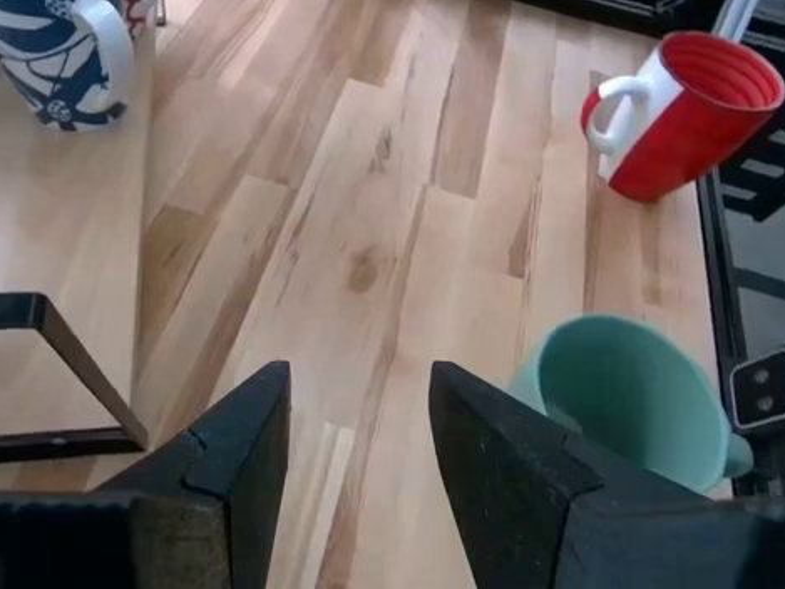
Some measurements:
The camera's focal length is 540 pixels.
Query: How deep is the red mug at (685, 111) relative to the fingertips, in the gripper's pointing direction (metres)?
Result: 0.293 m.
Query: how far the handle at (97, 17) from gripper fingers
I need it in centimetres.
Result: 26.4 cm.
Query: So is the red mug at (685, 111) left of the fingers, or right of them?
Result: Right.
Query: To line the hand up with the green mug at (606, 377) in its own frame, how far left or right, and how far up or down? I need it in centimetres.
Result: 14.4 cm right, 8.6 cm down.
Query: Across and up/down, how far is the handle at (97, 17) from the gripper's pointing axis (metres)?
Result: 0.125 m left, 0.094 m up.
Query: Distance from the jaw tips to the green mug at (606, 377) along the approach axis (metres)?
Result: 0.160 m.
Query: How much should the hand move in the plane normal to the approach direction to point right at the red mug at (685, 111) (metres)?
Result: 0.241 m right, 0.047 m up.
